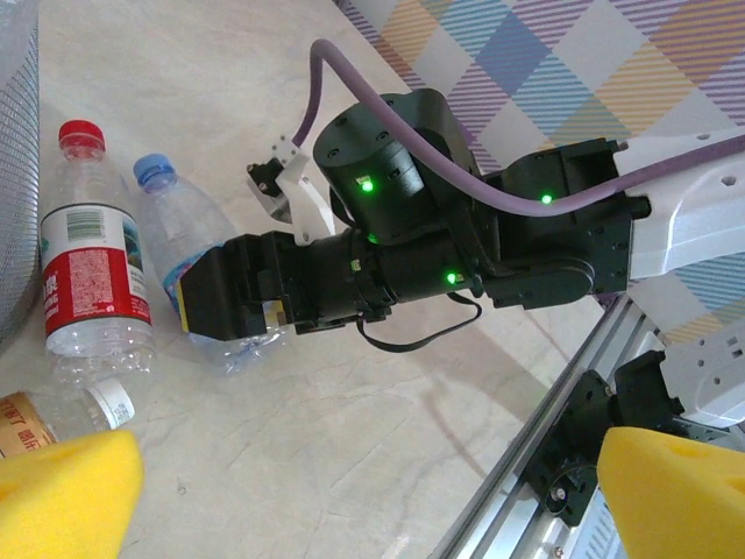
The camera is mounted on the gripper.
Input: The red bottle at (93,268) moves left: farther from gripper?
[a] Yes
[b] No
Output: a
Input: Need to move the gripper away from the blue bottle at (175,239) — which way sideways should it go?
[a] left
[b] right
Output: b
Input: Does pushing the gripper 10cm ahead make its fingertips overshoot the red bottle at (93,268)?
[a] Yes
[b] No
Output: b
